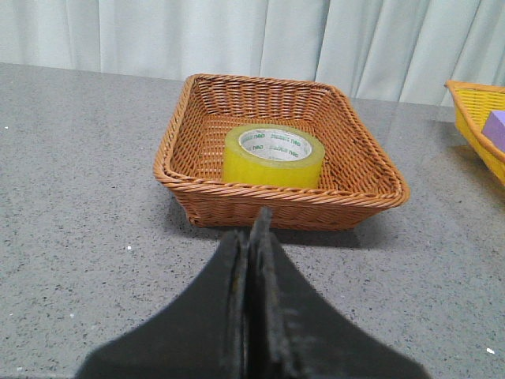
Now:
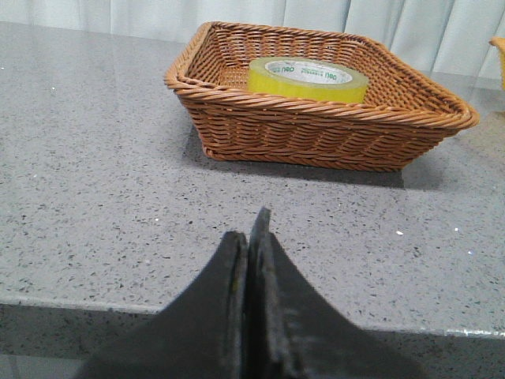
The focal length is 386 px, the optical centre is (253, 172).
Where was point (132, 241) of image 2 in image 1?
[131, 317]
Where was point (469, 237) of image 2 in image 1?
[397, 296]
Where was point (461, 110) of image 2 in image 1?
[395, 188]
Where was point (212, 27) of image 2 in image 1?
[195, 80]
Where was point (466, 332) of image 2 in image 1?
out of view
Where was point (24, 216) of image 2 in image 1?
[44, 298]
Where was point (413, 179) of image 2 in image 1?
[362, 237]
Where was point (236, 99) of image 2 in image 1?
[212, 191]
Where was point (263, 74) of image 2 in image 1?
[236, 152]
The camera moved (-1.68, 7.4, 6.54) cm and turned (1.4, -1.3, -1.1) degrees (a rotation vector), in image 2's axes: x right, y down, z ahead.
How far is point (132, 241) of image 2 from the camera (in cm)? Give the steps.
In image 1: (131, 317)
Lens distortion: small
Corrected for the turn = (131, 317) rotated by (-1.4, 1.3, 1.1) degrees = (137, 325)
Shift in y = 325 - 241 = 84 px
Pixels from centre = 325 - 172 = 153 px
Depth = (focal length × move down - pixels from centre × move ahead) / shift = (386 × 7.4 - 153 × 6.54) / 84 = (2856.4 - 1000.62) / 84 = 1855.78 / 84 = 22.1 cm
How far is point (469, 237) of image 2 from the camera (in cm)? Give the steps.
In image 1: (397, 296)
Lens distortion: small
Corrected for the turn = (397, 296) rotated by (-1.4, 1.3, 1.1) degrees = (406, 311)
Shift in y = 311 - 237 = 74 px
Pixels from centre = 311 - 172 = 139 px
Depth = (focal length × move down - pixels from centre × move ahead) / shift = (386 × 7.4 - 139 × 6.54) / 74 = (2856.4 - 909.06) / 74 = 1947.34 / 74 = 26.3 cm
